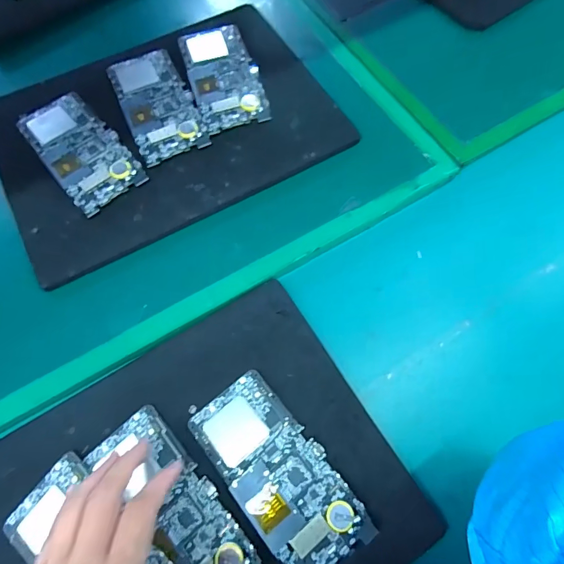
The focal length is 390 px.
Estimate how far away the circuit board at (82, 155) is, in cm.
40.5
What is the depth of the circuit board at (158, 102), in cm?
42.2
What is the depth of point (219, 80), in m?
0.44
